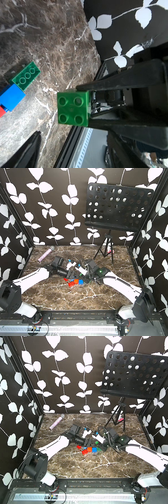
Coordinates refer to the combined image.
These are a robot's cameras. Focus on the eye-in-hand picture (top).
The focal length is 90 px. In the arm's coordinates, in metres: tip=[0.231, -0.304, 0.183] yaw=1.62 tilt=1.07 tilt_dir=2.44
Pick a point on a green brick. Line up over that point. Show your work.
Green brick: at (74, 107)
Where the gripper would land: (10, 119)
Gap right in the picture ≈ -0.006 m, after correcting for the viewing angle (in raw pixels, the point is right of the landing spot)
Gap up in the picture ≈ 0.025 m
Picture right, in the arm's axes = (cos(yaw), sin(yaw)) = (cos(1.62), sin(1.62)) = (-0.049, 0.999)
Picture up, in the arm's axes = (-sin(yaw), cos(yaw)) = (-0.999, -0.049)
Move = gap right × picture right + gap up × picture up = -0.006 × (-0.049, 0.999) + 0.025 × (-0.999, -0.049) = (-0.025, -0.007) m
Goal = tip + move = (0.231, -0.304) + (-0.025, -0.007) = (0.206, -0.311) m
Distance to move = √((-0.025)² + (-0.007)²) = 0.026 m
Lined up already (within 0.02 m)? 0.026 ≥ 0.02, so no
